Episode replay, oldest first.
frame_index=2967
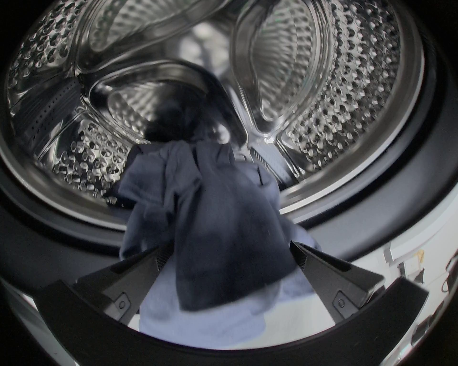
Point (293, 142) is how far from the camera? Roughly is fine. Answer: roughly 10 in
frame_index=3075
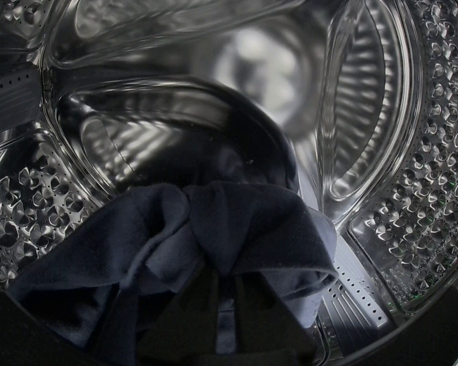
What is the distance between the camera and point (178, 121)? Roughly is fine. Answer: roughly 6 in
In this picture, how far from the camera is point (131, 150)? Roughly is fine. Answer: roughly 7 in
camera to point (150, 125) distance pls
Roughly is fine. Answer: roughly 6 in
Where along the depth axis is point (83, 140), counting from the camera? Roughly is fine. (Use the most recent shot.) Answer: roughly 6 in
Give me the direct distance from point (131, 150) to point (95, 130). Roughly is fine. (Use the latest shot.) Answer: roughly 2 in
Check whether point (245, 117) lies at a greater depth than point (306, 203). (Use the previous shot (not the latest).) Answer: yes
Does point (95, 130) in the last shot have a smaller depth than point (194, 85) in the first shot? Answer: yes
